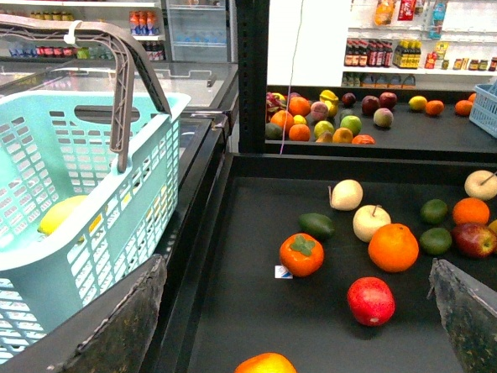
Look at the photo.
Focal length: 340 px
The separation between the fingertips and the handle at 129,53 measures 284 mm.
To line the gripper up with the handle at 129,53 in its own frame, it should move 134 mm to the left and 32 mm up.
